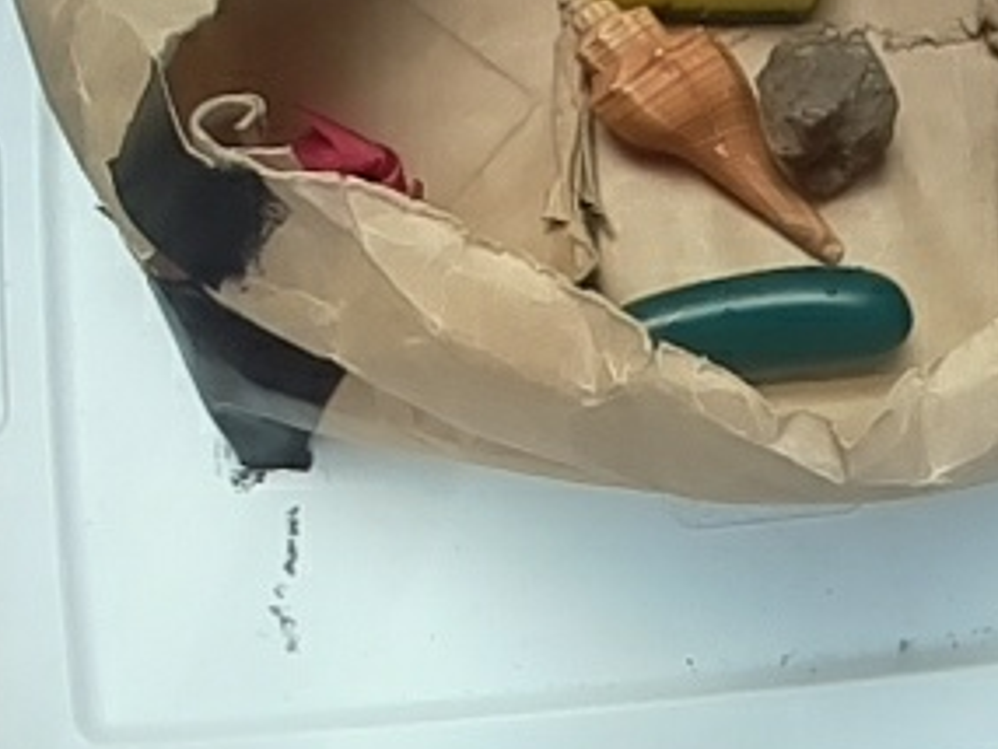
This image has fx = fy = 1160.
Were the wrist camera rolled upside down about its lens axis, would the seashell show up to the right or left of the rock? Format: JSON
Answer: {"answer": "right"}
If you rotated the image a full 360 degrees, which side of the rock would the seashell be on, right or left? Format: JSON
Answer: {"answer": "left"}
